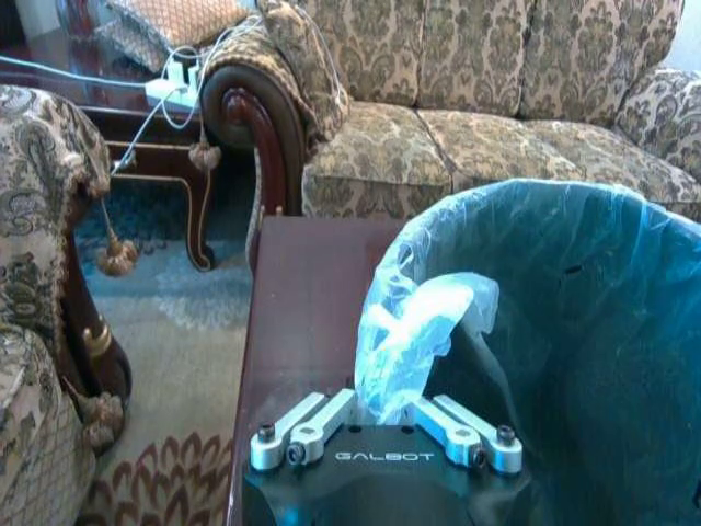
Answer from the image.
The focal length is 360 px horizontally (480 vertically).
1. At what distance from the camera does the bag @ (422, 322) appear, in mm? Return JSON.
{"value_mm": 184}
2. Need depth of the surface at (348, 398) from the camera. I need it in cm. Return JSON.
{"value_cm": 18}
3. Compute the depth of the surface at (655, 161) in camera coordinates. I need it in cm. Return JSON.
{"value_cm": 147}
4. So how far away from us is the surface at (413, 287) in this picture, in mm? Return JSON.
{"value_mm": 207}
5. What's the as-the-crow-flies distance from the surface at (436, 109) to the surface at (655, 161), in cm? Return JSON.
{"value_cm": 92}
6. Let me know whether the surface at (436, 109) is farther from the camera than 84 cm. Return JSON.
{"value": true}
